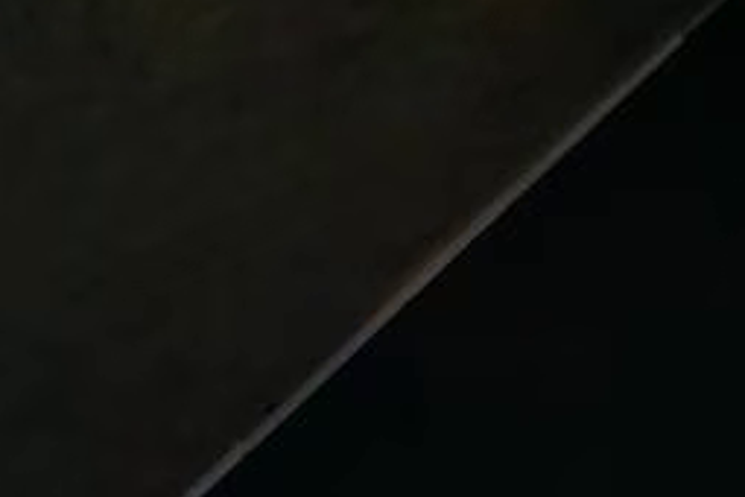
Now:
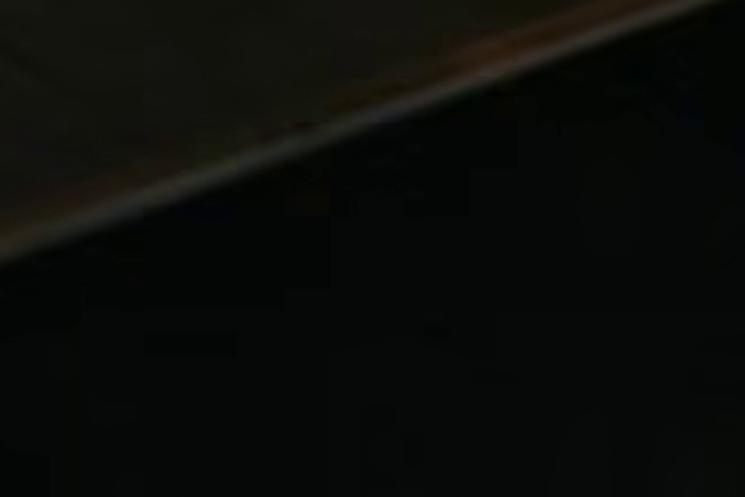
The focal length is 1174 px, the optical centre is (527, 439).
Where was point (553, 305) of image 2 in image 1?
[559, 469]
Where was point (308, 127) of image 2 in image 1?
[272, 410]
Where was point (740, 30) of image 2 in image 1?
[617, 149]
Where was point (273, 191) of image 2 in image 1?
[268, 472]
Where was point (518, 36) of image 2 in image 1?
[419, 259]
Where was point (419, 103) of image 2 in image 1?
[361, 342]
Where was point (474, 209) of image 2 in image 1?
[451, 413]
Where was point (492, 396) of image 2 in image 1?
out of view
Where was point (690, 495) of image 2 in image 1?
out of view
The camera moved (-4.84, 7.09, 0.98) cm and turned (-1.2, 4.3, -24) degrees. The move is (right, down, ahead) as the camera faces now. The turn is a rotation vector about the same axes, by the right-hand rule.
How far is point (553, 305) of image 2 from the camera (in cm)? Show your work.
Match in image 1: (559, 469)
Lens distortion: small
With the camera's turn undone = (559, 469) rotated by (1.2, -4.3, 24) degrees = (463, 437)
Shift in y = 437 - 305 = 132 px
Pixels from centre = 437 - 439 = -2 px
Depth = (focal length × move down - pixels from centre × move ahead) / shift = (1174 × 7.09 - (-2) × 0.98) / 132 = (8323.66 - (-1.96)) / 132 = 8325.62 / 132 = 63.1 cm
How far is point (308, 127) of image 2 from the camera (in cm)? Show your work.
Match in image 1: (272, 410)
Lens distortion: small
With the camera's turn undone = (272, 410) rotated by (1.2, -4.3, 24) degrees = (220, 264)
Shift in y = 264 - 127 = 137 px
Pixels from centre = 264 - 439 = -175 px
Depth = (focal length × move down - pixels from centre × move ahead) / shift = (1174 × 7.09 - (-175) × 0.98) / 137 = (8323.66 - (-171.5)) / 137 = 8495.16 / 137 = 62.0 cm
